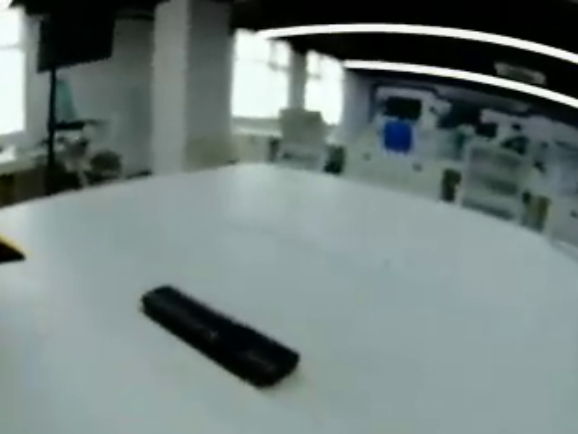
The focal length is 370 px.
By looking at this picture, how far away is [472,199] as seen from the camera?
92.72 inches

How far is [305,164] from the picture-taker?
10.298 ft

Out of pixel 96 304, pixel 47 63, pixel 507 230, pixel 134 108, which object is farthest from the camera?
pixel 134 108

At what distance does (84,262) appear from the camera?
380 mm

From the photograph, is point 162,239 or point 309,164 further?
point 309,164

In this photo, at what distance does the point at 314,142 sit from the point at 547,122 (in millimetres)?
2857

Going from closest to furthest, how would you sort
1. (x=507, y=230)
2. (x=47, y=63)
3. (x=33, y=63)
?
(x=507, y=230) → (x=47, y=63) → (x=33, y=63)

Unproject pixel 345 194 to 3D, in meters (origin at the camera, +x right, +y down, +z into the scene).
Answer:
(0.132, -0.054, 0.853)

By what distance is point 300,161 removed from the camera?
316.0 cm

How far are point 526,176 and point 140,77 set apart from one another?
4185 mm

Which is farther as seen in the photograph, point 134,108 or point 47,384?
point 134,108

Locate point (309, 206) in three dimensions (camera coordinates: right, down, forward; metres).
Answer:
(0.038, -0.020, 0.704)

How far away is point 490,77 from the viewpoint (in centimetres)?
398.5

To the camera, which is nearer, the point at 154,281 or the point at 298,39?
the point at 154,281

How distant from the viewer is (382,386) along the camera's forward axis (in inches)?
9.24

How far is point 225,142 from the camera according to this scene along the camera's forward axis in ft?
13.232

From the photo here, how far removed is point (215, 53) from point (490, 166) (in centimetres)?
322.9

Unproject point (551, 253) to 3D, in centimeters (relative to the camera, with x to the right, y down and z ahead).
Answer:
(55.5, 4.9, 63.1)

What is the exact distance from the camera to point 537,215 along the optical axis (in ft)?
6.913

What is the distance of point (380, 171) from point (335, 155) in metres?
0.427

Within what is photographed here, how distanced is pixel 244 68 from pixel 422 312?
4737 millimetres

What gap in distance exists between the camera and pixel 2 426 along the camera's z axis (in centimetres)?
14.4

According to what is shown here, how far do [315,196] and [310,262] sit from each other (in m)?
0.374
